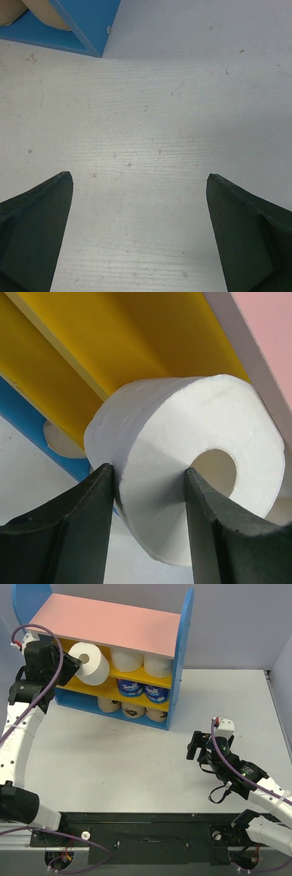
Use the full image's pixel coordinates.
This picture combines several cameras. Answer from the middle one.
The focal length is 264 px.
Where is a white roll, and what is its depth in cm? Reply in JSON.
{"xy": [188, 432], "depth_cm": 13.7}
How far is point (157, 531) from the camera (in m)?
0.143
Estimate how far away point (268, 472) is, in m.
0.166
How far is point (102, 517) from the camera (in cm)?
11.4
